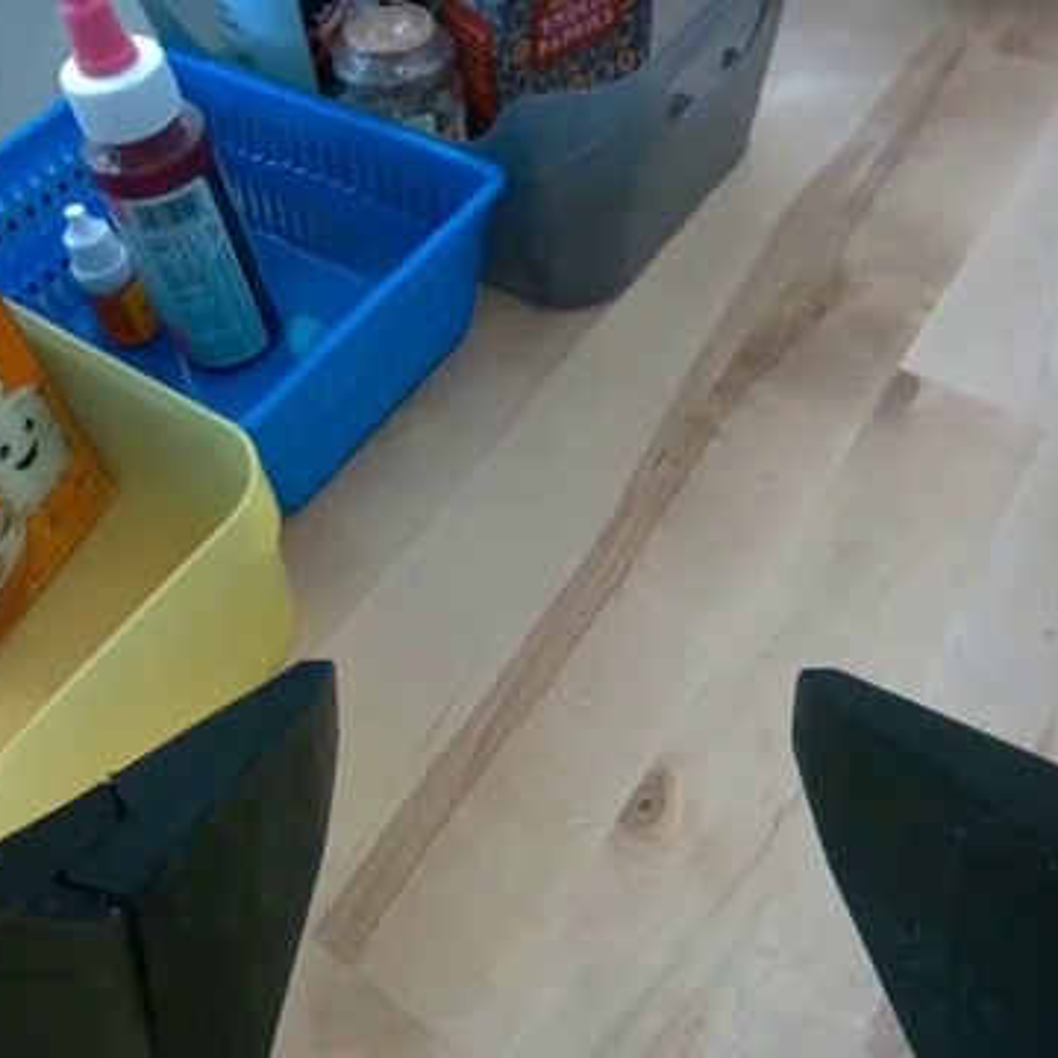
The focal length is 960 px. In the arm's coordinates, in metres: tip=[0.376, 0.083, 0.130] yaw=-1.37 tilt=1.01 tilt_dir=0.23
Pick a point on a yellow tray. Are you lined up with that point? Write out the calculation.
Yellow tray: at (124, 630)
Going straight down, the gripper lands at: (559, 968)
Gap right in the image ≈ -0.082 m
Gap up in the image ≈ 0.045 m
Image right, in the arm's axes = (cos(yaw), sin(yaw)) = (cos(-1.37), sin(-1.37)) = (0.199, -0.980)
Image up, in the arm's axes = (-sin(yaw), cos(yaw)) = (0.980, 0.199)
Move = gap right × image right + gap up × image up = -0.082 × (0.199, -0.980) + 0.045 × (0.980, 0.199) = (0.028, 0.089) m
Target = tip + move = (0.376, 0.083) + (0.028, 0.089) = (0.404, 0.172) m
Distance to move = √(0.028² + 0.089²) = 0.093 m
Lined up (within 0.02 m)? 0.093 ≥ 0.02, so no
